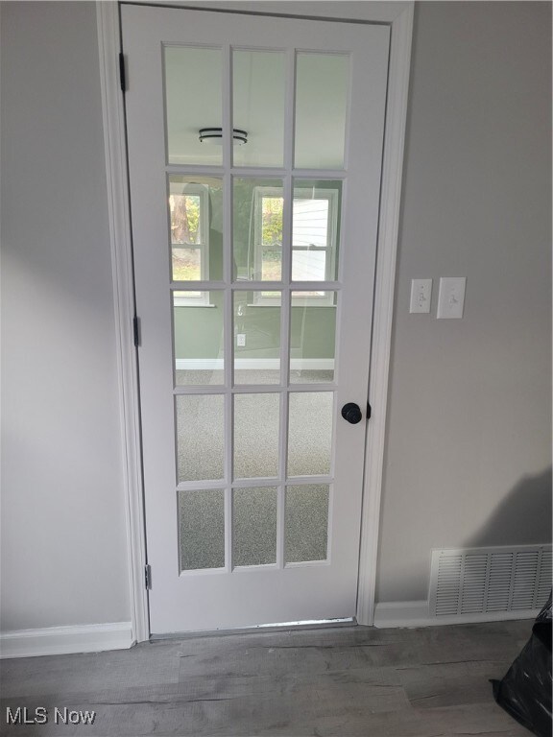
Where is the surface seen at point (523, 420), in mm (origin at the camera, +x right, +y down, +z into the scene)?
(917, 194, 1863)

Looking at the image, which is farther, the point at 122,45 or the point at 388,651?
the point at 388,651

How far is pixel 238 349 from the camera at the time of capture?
1702 mm

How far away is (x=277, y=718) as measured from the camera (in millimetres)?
1584

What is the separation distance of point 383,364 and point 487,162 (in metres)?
0.74

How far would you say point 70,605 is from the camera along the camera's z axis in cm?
181

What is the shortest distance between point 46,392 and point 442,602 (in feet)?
5.48

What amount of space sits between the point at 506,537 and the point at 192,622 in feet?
4.11

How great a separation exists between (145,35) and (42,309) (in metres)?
0.86

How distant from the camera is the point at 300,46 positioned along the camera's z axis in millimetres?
1499

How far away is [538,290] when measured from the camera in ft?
5.76

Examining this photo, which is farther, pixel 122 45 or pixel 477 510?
pixel 477 510

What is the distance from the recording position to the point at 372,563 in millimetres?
1906

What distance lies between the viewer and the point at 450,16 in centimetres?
152

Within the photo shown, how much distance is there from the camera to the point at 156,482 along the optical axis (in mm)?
1759

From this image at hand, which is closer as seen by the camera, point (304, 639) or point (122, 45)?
point (122, 45)

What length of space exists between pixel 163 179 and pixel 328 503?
1252 mm

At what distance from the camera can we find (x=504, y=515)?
1.94 metres

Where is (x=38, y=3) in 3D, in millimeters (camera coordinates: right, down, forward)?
(-658, -1012, 1392)

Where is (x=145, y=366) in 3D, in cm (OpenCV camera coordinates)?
(-43, -1, 166)

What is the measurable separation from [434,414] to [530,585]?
864 millimetres
